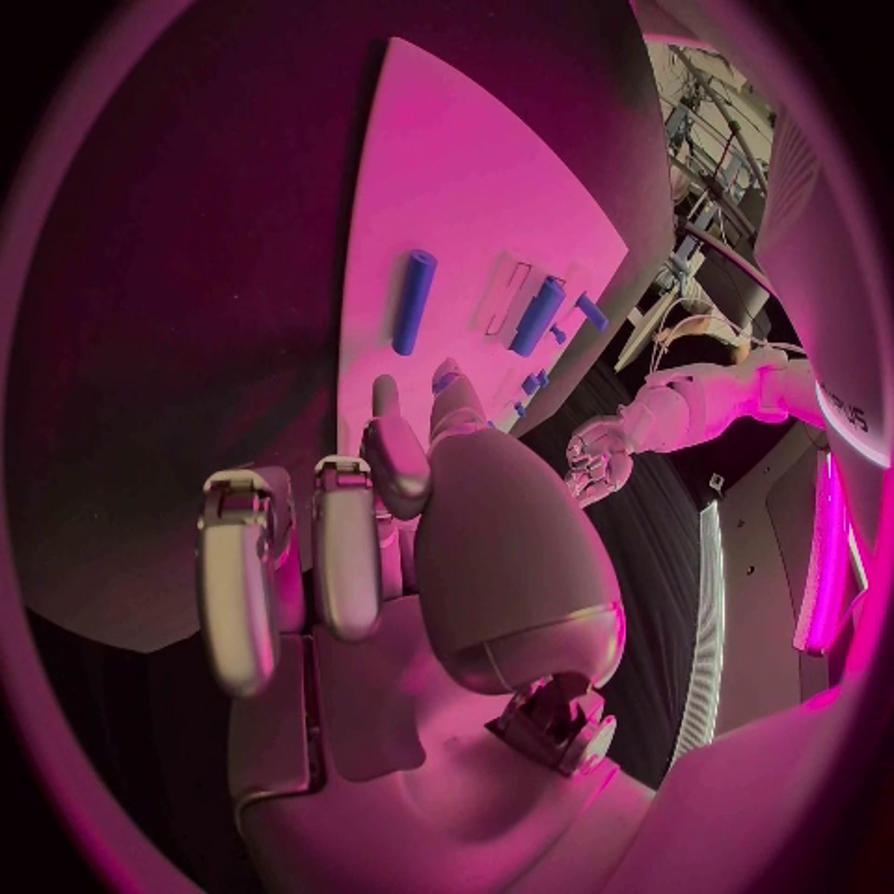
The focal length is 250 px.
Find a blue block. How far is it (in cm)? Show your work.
Position in the image: (419, 269)
Edges: (399, 352), (424, 253)
Span in pixels = sqrt((424 - 399)**2 + (352 - 253)**2) = 102 px
Actual span ~ 4.9 cm
Distance = focal length * actual span / span in pixels = 250 * 4.9 / 102 = 12.0 cm
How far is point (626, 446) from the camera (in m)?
0.36
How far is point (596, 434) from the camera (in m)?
0.39
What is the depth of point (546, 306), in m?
0.18
